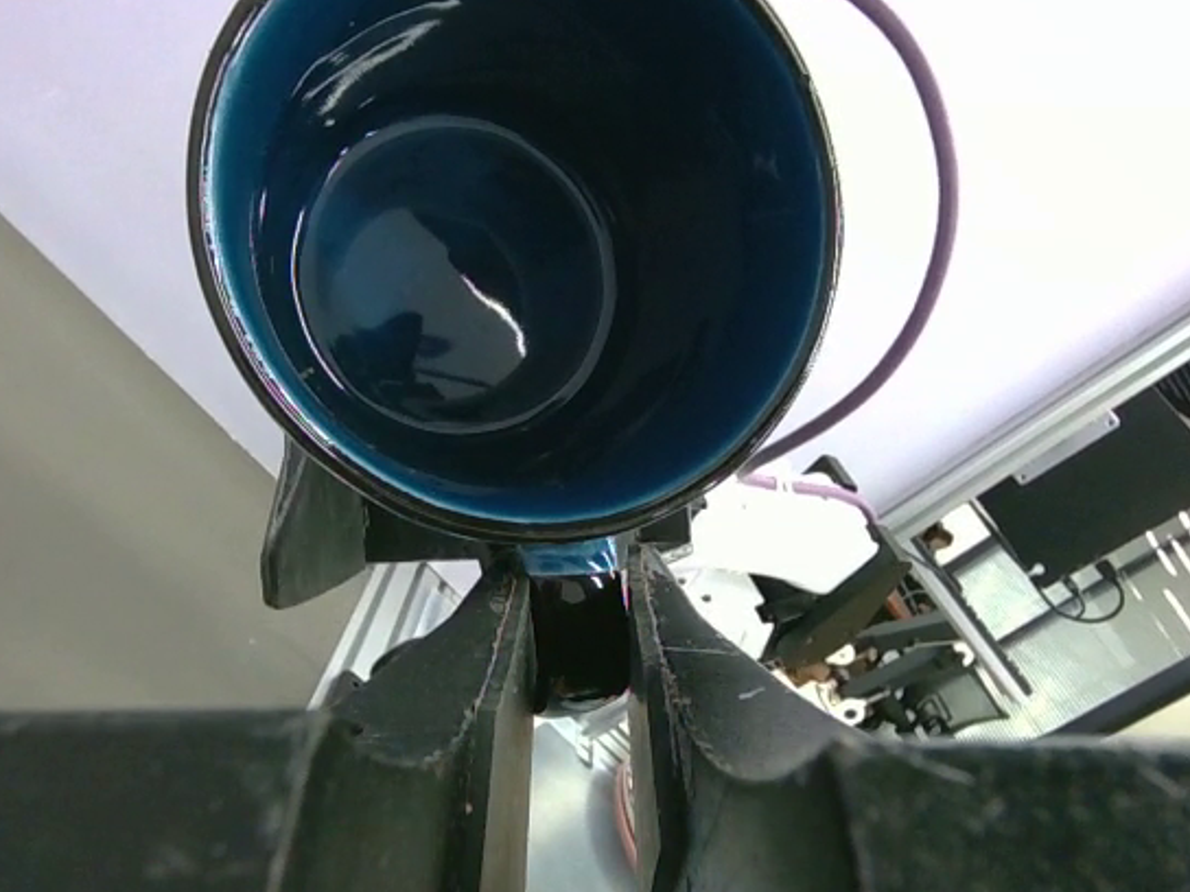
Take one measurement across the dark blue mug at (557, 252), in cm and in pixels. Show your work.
Real size ≈ 8.7 cm
Endpoints: (197, 252), (836, 252)
Size in pixels = 836 - 197 = 639 px
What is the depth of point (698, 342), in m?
0.146
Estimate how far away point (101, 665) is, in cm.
50.4
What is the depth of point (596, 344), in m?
0.167
